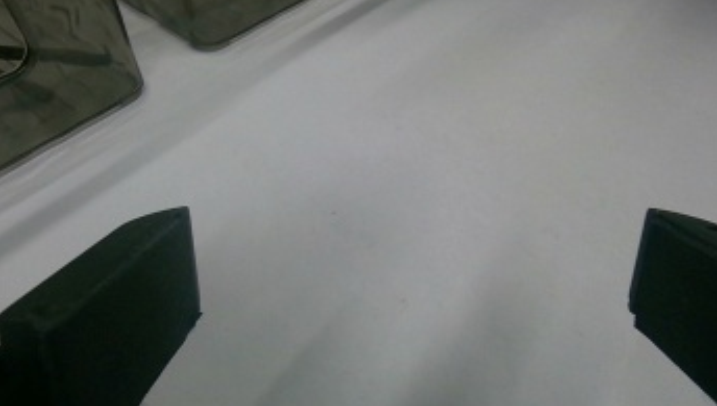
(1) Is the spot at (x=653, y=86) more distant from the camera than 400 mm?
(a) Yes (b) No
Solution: (b) No
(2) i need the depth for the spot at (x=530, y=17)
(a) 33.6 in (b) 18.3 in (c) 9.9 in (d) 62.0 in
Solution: (c) 9.9 in
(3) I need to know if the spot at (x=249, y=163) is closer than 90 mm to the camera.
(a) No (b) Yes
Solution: (a) No
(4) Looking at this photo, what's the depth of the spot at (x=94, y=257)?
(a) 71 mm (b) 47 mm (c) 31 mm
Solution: (a) 71 mm
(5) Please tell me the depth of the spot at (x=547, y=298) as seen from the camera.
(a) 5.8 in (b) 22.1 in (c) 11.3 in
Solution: (a) 5.8 in
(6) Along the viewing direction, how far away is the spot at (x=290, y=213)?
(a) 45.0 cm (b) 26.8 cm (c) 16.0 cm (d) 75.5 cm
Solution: (c) 16.0 cm
